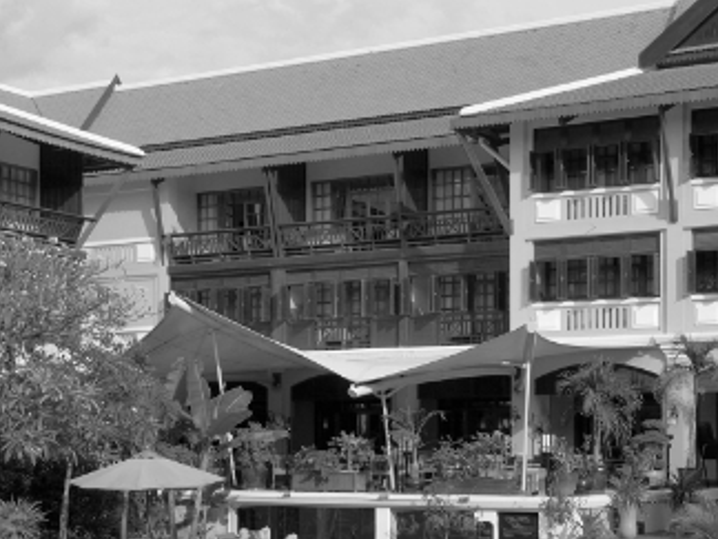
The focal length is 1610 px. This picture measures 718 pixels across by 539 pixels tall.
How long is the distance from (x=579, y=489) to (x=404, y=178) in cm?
1271

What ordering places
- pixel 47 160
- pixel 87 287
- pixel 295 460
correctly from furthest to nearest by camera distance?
pixel 47 160 → pixel 295 460 → pixel 87 287

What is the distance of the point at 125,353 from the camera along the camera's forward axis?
24.7 m

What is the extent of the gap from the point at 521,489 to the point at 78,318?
8.13m

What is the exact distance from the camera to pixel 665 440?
28.7 m

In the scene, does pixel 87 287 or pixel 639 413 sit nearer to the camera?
pixel 87 287

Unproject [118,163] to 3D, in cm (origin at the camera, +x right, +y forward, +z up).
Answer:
(-554, 3711, 245)

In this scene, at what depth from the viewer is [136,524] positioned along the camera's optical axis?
1032 inches

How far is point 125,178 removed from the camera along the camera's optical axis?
129 feet

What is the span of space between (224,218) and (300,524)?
1380cm

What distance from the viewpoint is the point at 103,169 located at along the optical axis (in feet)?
128

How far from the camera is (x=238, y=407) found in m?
27.8

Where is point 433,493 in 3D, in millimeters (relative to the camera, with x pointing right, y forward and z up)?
(1265, 27357, -3814)

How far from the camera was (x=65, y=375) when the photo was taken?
2261 cm

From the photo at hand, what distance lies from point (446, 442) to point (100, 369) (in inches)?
295

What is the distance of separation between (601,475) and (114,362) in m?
8.67

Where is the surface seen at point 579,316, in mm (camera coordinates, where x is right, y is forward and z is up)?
(4532, 33099, -957)

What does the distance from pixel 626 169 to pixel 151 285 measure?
13.5 m

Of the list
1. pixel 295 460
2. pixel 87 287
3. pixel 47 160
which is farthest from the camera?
pixel 47 160

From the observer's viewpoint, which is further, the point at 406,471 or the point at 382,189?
the point at 382,189

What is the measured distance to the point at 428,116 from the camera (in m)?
38.1

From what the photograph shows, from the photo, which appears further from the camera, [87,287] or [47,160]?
[47,160]

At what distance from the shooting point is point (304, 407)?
1537 inches
